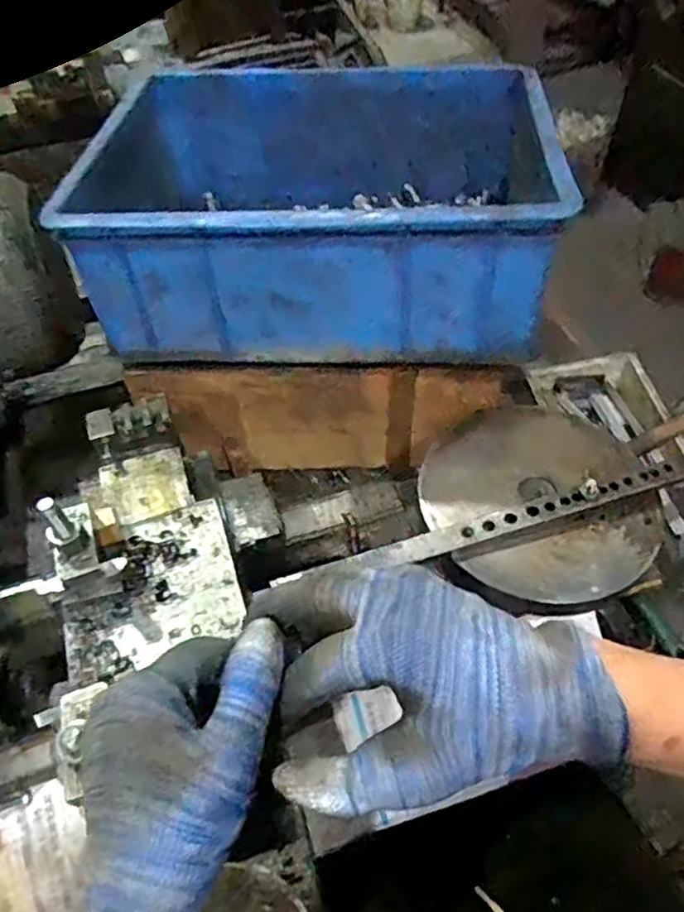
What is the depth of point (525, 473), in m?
0.519
